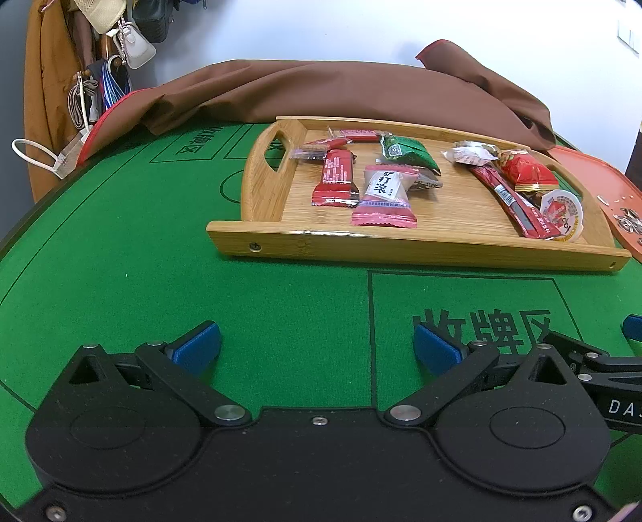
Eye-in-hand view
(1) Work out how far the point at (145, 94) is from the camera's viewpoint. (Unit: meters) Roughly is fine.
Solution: Maybe 0.36 m.
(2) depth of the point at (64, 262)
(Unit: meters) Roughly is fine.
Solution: Maybe 0.20 m.
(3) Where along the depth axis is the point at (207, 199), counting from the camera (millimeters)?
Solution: About 266 mm from the camera.
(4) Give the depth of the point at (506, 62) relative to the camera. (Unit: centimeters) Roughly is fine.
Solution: 71 cm.
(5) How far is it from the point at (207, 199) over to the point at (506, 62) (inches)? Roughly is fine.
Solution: Straight line: 41 in.
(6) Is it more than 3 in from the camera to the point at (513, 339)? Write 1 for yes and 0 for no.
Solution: 1
